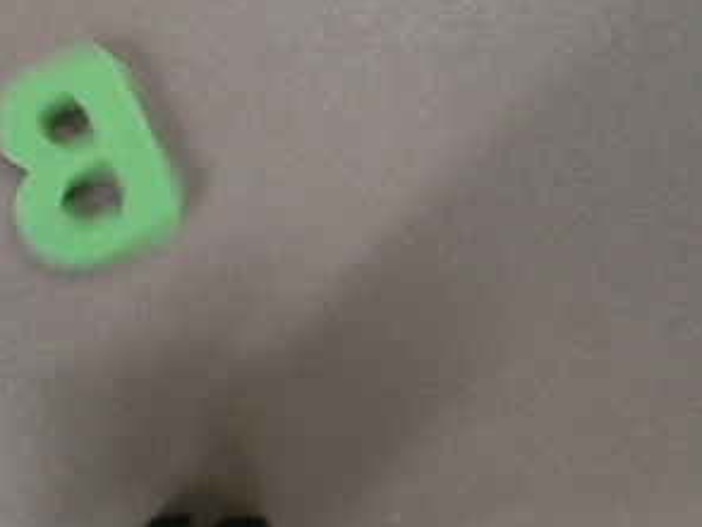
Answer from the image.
Operator: Where would the green letter land, bottom or top, once the image is given a quarter-turn counterclockwise?
[A] bottom
[B] top
Robot: [A]
Operator: In normalised coordinates running from -1 at the left edge to +1 at the right edge, is the green letter's horizontal coordinate positive or negative?
[A] negative
[B] positive
Robot: [A]
